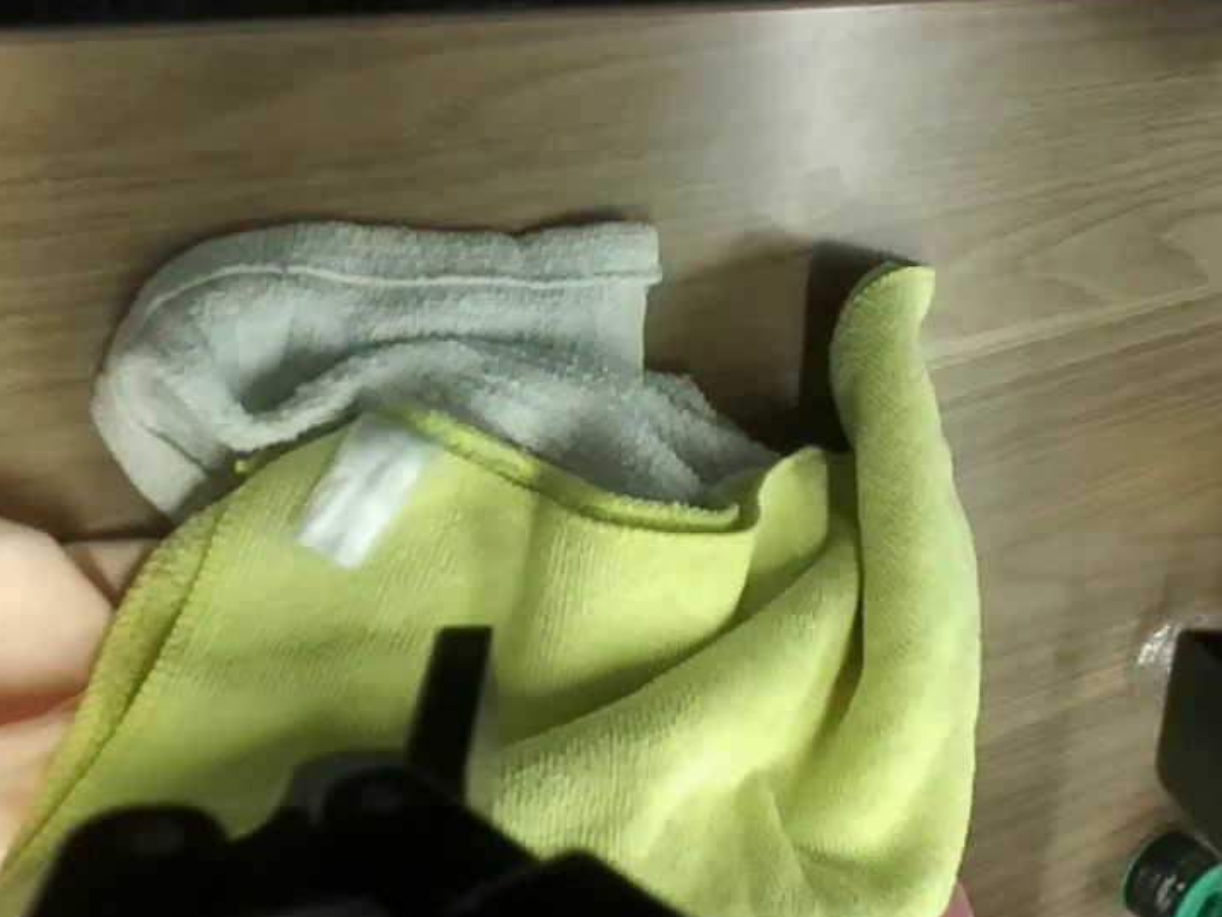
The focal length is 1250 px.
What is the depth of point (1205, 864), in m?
0.585
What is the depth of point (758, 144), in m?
0.354
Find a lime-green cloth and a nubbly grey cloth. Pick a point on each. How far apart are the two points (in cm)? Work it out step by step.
Lime-green cloth: pixel (697, 697), depth ≈ 29.1 cm
Nubbly grey cloth: pixel (388, 325), depth ≈ 29.8 cm
Offset in the image plane ≈ 11.4 cm
Depth offset = 29.8 − 29.1 = 0.7 cm
Distance = √(offset in the image plane² + depth offset²) = √(11.4² + 0.7²) = 11.4 cm
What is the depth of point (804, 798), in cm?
32.0
